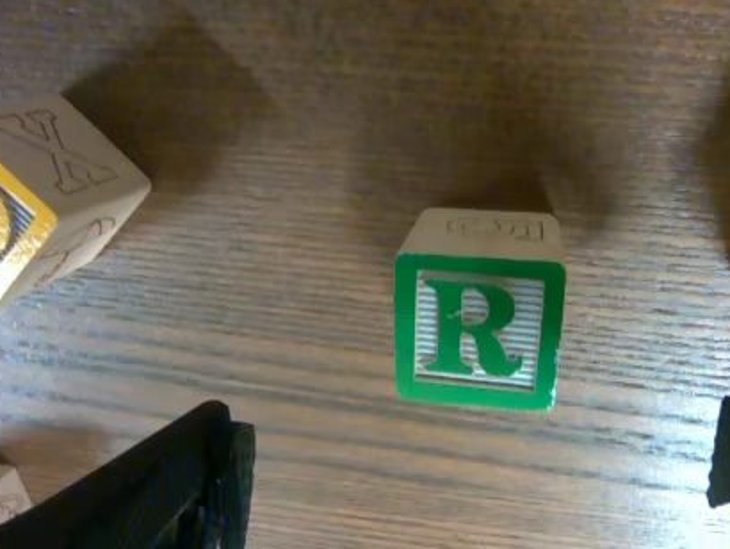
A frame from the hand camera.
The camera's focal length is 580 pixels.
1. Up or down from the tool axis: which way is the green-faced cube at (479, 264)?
Up
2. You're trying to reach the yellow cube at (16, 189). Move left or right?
Left
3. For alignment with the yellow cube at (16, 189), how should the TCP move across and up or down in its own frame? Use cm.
8.2 centimeters left and 3.3 centimeters up
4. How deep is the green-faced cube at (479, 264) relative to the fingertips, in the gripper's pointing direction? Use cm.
1.8 centimeters
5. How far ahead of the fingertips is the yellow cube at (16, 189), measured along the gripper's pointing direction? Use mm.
28 millimeters
